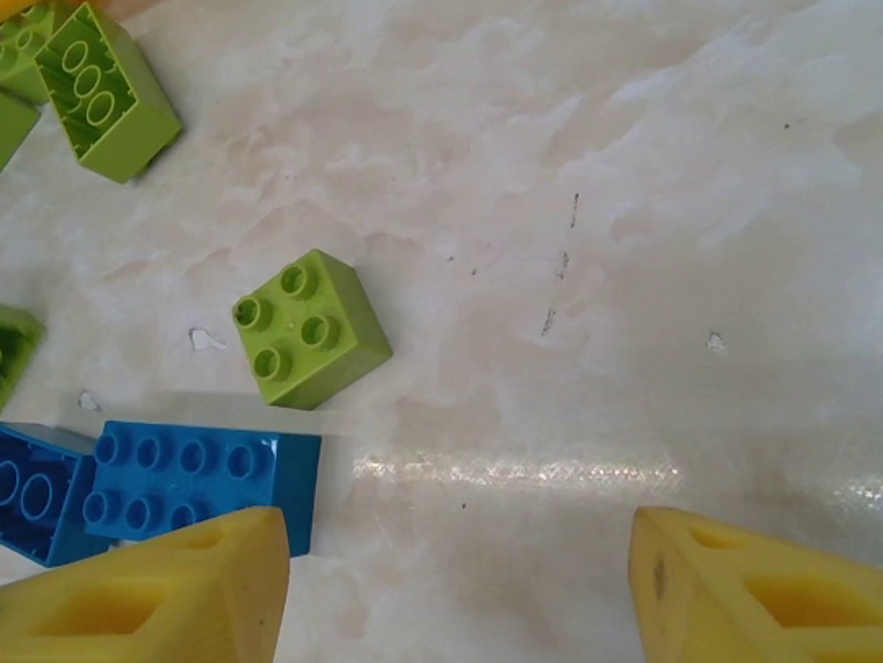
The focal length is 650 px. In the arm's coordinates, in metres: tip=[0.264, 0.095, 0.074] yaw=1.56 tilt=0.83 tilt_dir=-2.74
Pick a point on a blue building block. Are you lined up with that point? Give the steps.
Blue building block: at (193, 478)
Going straight down, the gripper lands at: (568, 522)
Error right in the picture ~ -0.095 m
Error up in the picture ~ 0.011 m
Picture right, in the arm's axes = (cos(yaw), sin(yaw)) = (cos(1.56), sin(1.56)) = (0.011, 1.000)
Picture up, in the arm's axes = (-sin(yaw), cos(yaw)) = (-1.000, 0.011)
Move = error right * picture right + error up * picture up = -0.095 * (0.011, 1.000) + 0.011 * (-1.000, 0.011) = (-0.012, -0.095) m
Target = tip + move = (0.264, 0.095) + (-0.012, -0.095) = (0.252, 0.000) m
Distance to move = sqrt((-0.012)**2 + (-0.095)**2) = 0.096 m
Lined up (within 0.02 m)? 0.096 >= 0.02, so no
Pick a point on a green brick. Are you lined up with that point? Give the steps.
Green brick: at (311, 329)
Going straight down, the gripper lands at: (568, 522)
Error right in the picture ~ -0.060 m
Error up in the picture ~ 0.048 m
Picture right, in the arm's axes = (cos(yaw), sin(yaw)) = (cos(1.56), sin(1.56)) = (0.011, 1.000)
Picture up, in the arm's axes = (-sin(yaw), cos(yaw)) = (-1.000, 0.011)
Move = error right * picture right + error up * picture up = -0.060 * (0.011, 1.000) + 0.048 * (-1.000, 0.011) = (-0.049, -0.059) m
Target = tip + move = (0.264, 0.095) + (-0.049, -0.059) = (0.215, 0.036) m
Distance to move = sqrt((-0.049)**2 + (-0.059)**2) = 0.077 m
Lined up (within 0.02 m)? 0.077 >= 0.02, so no
